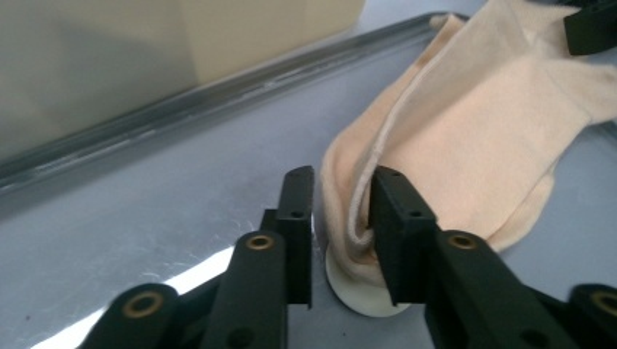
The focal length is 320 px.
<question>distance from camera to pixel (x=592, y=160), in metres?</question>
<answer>Approximately 0.151 metres.</answer>
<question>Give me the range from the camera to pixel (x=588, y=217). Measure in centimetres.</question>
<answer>Approximately 13.6 centimetres.</answer>
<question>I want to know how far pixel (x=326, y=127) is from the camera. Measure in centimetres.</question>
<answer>Approximately 14.7 centimetres.</answer>
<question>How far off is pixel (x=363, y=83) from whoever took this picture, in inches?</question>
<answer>Approximately 6.4 inches.</answer>
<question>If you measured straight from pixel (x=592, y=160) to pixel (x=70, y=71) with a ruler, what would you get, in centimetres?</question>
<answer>Approximately 22.5 centimetres.</answer>
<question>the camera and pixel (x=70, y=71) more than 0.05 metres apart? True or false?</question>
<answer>True.</answer>
